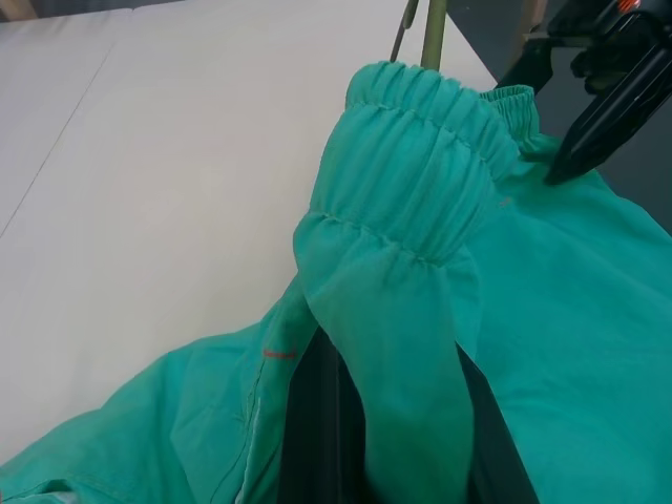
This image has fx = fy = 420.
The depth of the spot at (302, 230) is 0.07 metres.
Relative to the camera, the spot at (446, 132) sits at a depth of 0.06 metres.
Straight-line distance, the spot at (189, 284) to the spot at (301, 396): 0.19 metres.
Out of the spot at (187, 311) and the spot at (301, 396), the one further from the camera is the spot at (187, 311).
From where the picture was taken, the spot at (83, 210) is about 0.29 metres away.
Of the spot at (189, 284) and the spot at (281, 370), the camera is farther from the spot at (189, 284).
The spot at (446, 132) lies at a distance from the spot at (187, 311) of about 0.19 metres.
